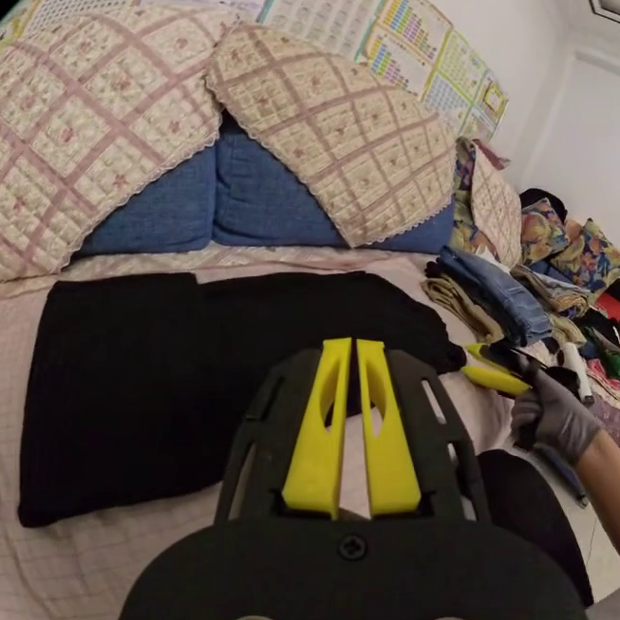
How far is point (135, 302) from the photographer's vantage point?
54.1 centimetres

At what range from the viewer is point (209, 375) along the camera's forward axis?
1.489 ft

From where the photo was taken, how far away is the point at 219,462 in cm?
34.2

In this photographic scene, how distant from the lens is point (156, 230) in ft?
2.472

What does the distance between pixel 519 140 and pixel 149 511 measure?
4242 millimetres

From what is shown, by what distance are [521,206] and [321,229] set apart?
2.941 meters

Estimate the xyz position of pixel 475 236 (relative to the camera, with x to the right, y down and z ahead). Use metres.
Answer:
(1.182, -0.571, 1.687)

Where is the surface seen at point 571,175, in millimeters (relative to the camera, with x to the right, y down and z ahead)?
(3063, -1824, 2029)

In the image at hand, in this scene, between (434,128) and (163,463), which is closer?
(163,463)

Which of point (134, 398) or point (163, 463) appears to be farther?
point (134, 398)

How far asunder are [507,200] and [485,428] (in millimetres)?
2277

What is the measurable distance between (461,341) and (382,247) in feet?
2.296

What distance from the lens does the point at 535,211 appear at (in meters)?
2.256

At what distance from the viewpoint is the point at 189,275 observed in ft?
2.212

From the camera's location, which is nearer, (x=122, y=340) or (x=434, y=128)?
(x=122, y=340)

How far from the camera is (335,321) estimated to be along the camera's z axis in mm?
665

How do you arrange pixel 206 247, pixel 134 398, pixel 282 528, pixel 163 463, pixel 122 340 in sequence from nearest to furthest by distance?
1. pixel 282 528
2. pixel 163 463
3. pixel 134 398
4. pixel 122 340
5. pixel 206 247

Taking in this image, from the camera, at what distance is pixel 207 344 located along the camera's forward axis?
1.668 feet

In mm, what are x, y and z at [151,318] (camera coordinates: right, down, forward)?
(-336, 10, 520)

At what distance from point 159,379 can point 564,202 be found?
4.082 m

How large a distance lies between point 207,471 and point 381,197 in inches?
46.44

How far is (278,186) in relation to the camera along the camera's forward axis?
0.915m

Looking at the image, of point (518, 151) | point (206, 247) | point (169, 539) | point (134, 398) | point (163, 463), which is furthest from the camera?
point (518, 151)
